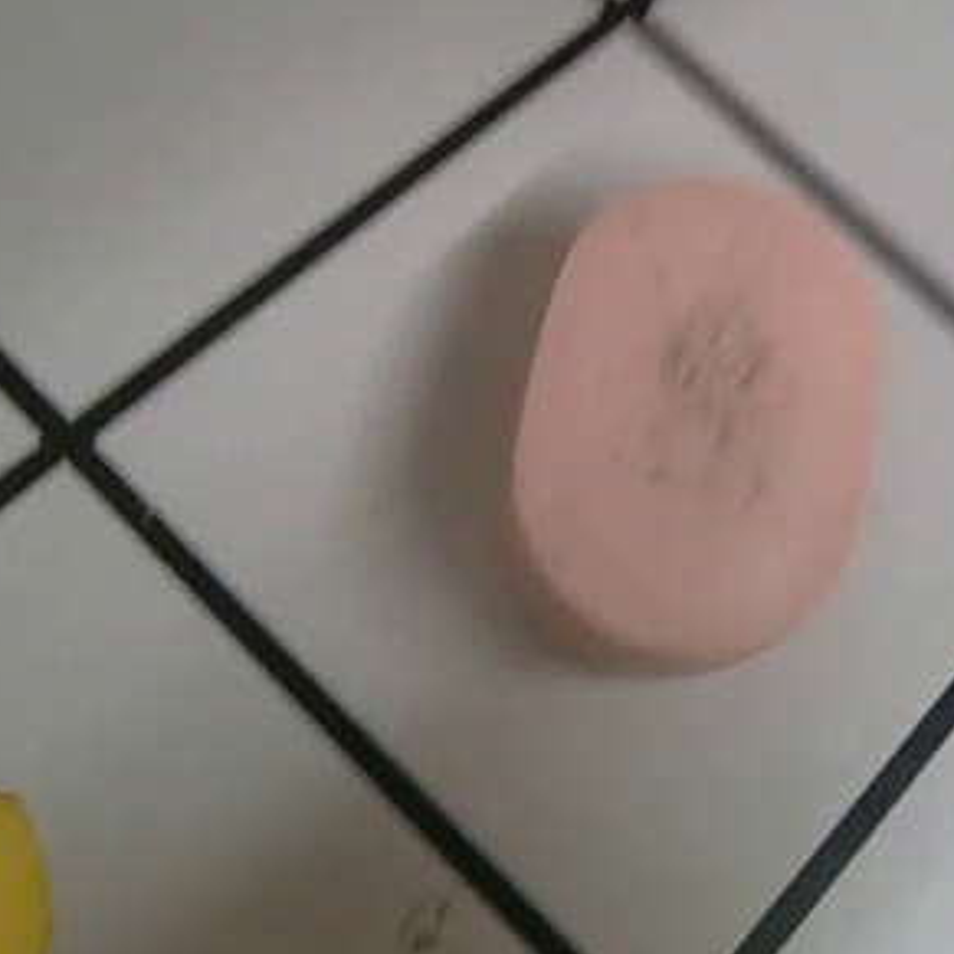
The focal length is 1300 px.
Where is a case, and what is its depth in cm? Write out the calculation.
Location: (696, 417)
Edges: (521, 391), (874, 450)
Size in the image = √((874 - 521)² + (450 - 391)²) = 358 px
Physical size ≈ 4.2 cm
Distance from the camera = focal length × physical size / size in the image = 1300 × 4.2 / 358 = 15.3 cm
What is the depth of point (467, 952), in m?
0.14
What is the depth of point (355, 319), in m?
0.17
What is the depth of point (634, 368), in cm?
14.9
